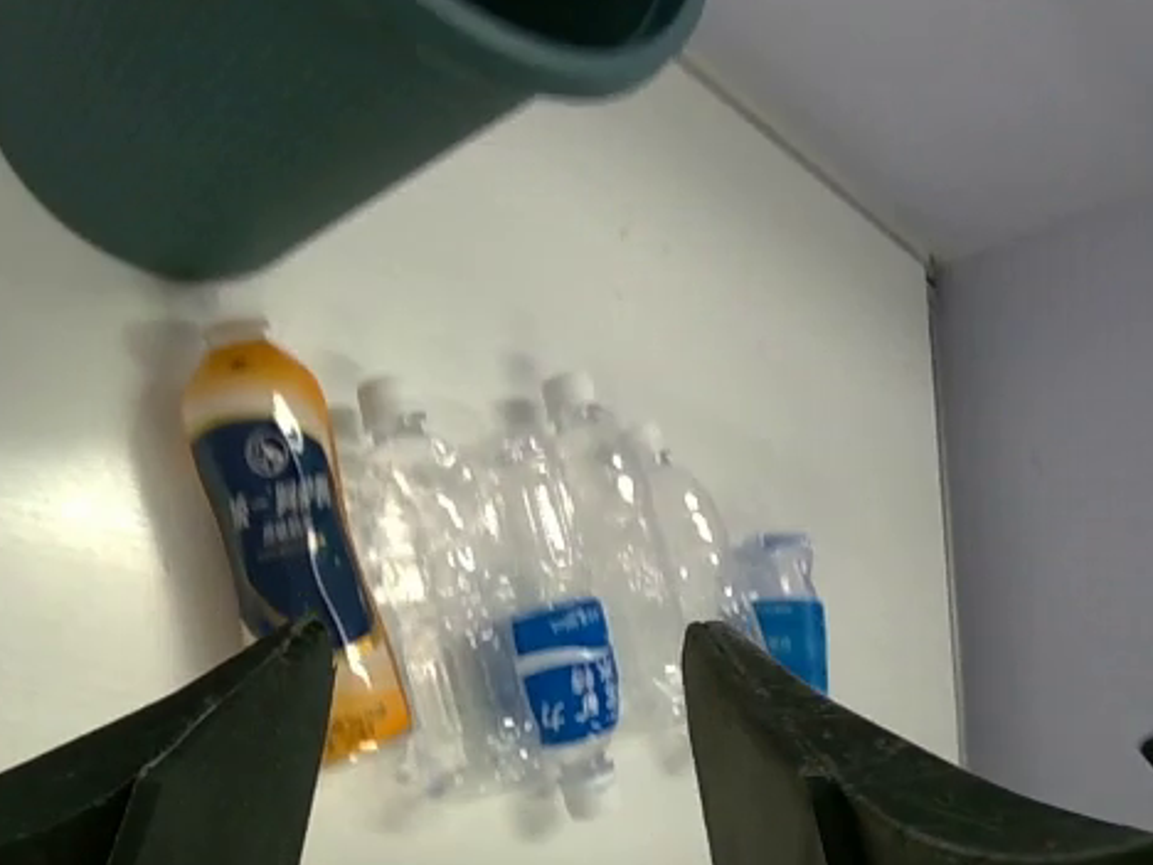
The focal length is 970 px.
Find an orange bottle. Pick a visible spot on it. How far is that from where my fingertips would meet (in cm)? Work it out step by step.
Where the fingertips would meet: at (503, 636), depth ≈ 14.9 cm
Orange bottle: at (282, 528), depth ≈ 40.3 cm
Ahead = object depth − fingertip depth = 40.3 − 14.9 = 25.4 cm
Right of the fingertips ≈ -10.3 cm
Down from the fingertips ≈ -1.7 cm
Distance = √(ahead² + right² + down²) = √(25.4² + (-10.3)² + (-1.7)²) = 27.5 cm
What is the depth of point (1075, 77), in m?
0.811
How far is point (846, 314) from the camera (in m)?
0.867
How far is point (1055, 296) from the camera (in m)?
0.976
